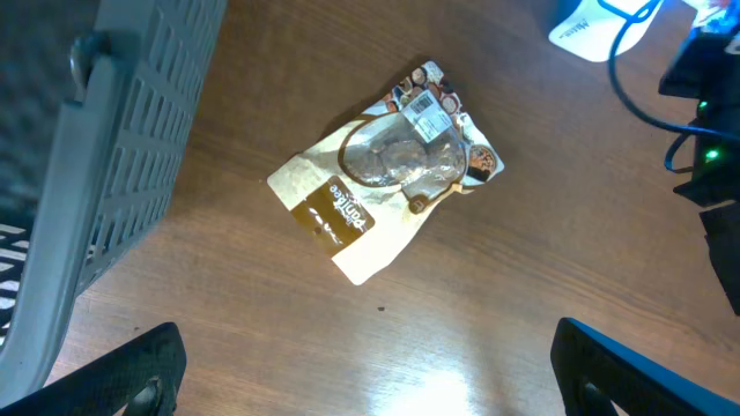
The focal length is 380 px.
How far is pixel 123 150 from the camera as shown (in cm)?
18.8

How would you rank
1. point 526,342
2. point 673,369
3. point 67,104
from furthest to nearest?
point 673,369 > point 526,342 > point 67,104

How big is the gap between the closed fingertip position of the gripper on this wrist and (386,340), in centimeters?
38.5

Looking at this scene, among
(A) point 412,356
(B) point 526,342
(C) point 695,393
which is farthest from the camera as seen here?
(B) point 526,342

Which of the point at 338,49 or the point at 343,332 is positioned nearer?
the point at 338,49

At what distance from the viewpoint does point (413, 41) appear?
0.433 meters

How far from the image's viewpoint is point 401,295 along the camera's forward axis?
1.498 feet

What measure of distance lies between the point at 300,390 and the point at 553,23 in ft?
1.789

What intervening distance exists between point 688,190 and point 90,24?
54.9cm

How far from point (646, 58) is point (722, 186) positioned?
30.8 cm

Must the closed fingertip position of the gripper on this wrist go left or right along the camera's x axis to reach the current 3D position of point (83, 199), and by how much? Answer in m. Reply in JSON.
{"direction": "left", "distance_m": 0.115}

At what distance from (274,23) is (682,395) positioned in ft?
1.440

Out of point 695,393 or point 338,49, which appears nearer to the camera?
point 695,393

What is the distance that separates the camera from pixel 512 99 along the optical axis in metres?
0.464

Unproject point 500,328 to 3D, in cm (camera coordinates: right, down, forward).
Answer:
(16.7, 15.6, 48.8)

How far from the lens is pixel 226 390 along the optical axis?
16.74 inches

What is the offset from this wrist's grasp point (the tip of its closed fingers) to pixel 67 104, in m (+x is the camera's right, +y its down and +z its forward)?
(-0.117, -0.074, 0.049)

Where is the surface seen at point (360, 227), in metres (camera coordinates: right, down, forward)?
(-0.013, 0.020, 0.409)

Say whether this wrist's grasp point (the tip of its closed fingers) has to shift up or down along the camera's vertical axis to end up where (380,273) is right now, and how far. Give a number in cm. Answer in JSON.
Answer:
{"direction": "down", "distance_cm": 4.3}

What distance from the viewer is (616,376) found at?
2.81 inches

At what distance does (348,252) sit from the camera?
0.413 metres

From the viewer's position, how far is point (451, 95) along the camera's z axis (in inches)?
16.99

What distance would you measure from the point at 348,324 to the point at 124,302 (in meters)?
0.244

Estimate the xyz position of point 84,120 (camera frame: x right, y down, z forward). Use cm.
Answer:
(-11.3, -3.5, 14.7)

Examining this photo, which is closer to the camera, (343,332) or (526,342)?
(343,332)

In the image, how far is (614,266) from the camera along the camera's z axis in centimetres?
51.7

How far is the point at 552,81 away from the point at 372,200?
0.922 ft
